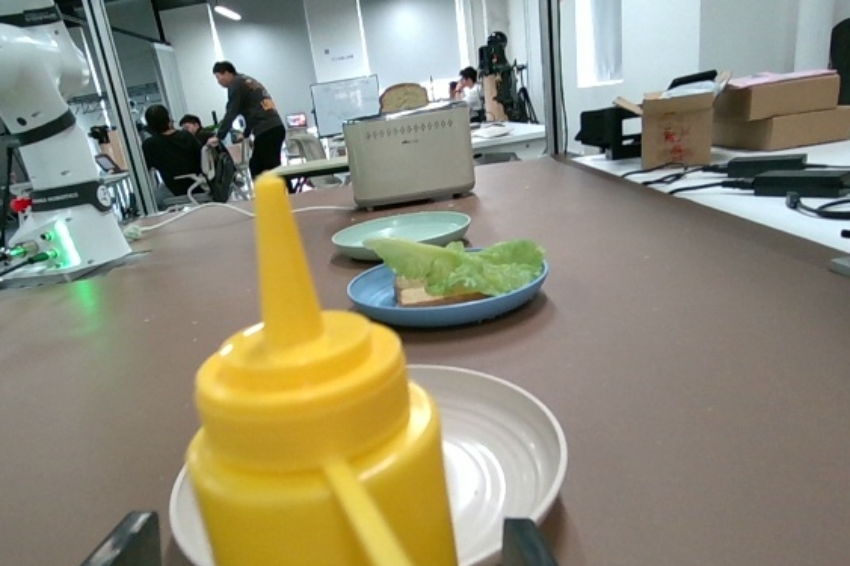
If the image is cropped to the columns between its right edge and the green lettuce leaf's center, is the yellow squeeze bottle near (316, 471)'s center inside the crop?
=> No.
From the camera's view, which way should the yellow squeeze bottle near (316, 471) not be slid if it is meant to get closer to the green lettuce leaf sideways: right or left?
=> Left.
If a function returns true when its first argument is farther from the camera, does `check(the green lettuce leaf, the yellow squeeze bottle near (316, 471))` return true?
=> Yes.
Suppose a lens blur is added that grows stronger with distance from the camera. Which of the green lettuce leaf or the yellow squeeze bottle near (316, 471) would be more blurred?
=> The green lettuce leaf.
